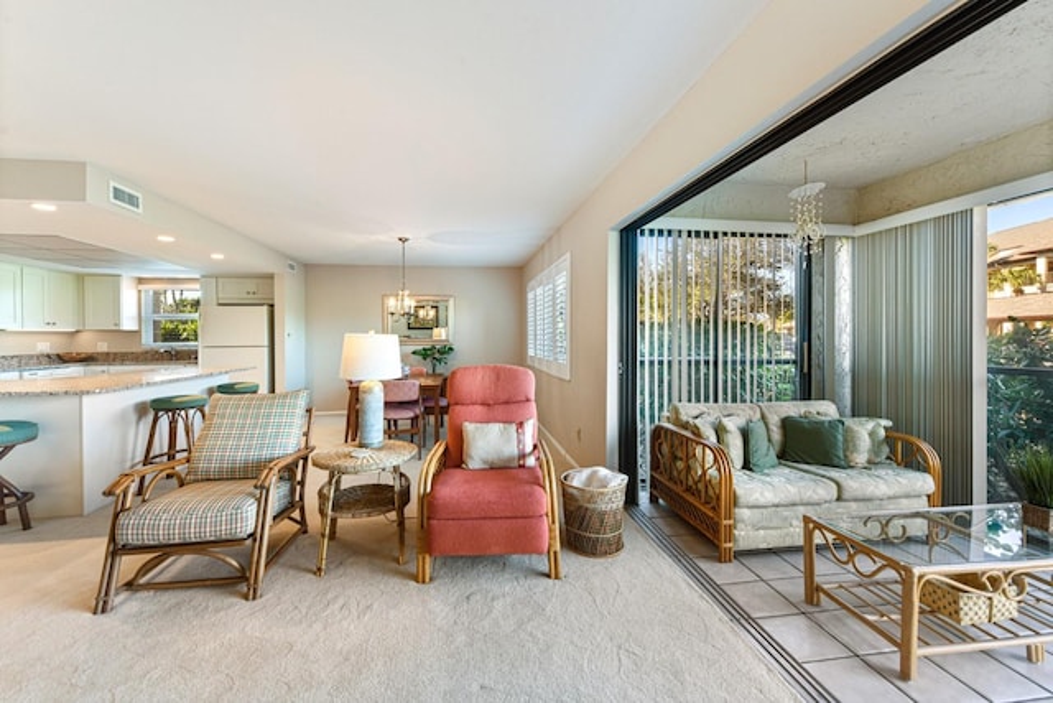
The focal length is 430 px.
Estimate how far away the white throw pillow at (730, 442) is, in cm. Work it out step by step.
Endpoints: (736, 415), (733, 468)
True size: about 35.1 cm
Apparent size = sqrt((736 - 733)^2 + (468 - 415)^2) = 53 px
Distance from the camera = focal length * true size / apparent size = 430 * 35.1 / 53 = 284.8 cm
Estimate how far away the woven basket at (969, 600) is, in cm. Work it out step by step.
Endpoints: (920, 602), (1016, 597)
True size: about 37.3 cm
Apparent size = sqrt((1016 - 920)^2 + (602 - 597)^2) = 96 px
Distance from the camera = focal length * true size / apparent size = 430 * 37.3 / 96 = 167.1 cm
